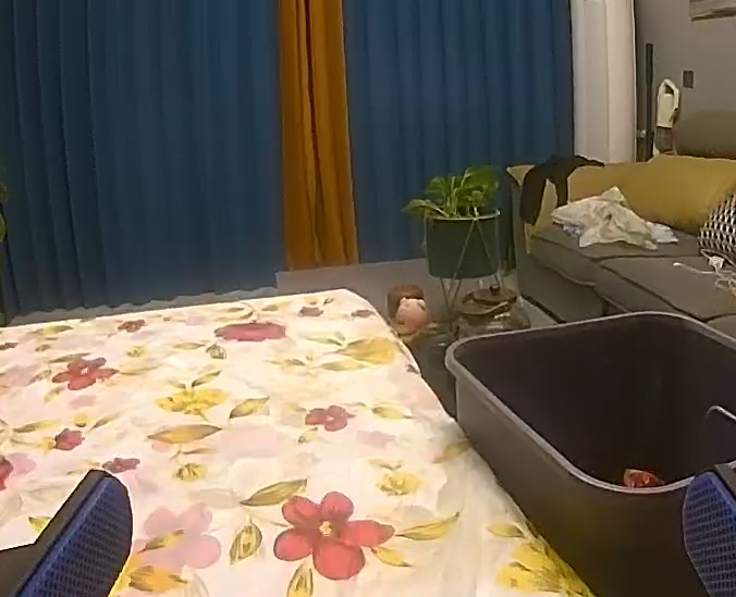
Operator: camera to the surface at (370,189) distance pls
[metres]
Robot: 3.56 meters
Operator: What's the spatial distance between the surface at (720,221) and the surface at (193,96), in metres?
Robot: 2.57 meters
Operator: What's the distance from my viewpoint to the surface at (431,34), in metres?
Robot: 3.41 meters
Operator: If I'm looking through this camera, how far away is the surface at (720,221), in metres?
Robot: 2.32 meters
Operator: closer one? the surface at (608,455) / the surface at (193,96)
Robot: The surface at (608,455)
